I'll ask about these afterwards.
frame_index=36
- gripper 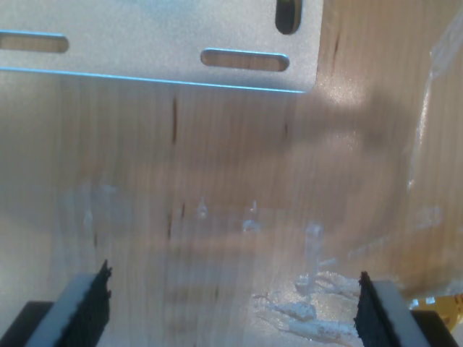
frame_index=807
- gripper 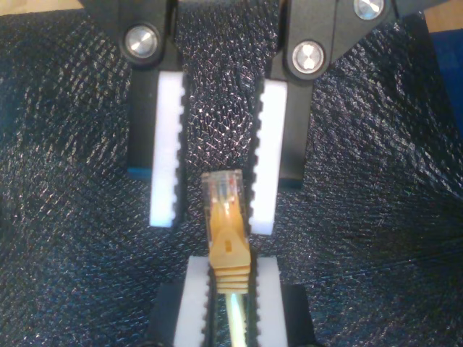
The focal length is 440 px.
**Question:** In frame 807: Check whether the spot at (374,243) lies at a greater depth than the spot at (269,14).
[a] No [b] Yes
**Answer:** [a] No

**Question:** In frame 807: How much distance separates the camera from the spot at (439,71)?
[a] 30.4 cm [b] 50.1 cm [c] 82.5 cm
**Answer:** [b] 50.1 cm

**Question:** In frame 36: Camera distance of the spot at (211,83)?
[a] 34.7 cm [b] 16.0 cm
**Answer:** [b] 16.0 cm

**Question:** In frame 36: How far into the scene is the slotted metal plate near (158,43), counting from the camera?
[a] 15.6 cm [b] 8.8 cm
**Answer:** [a] 15.6 cm

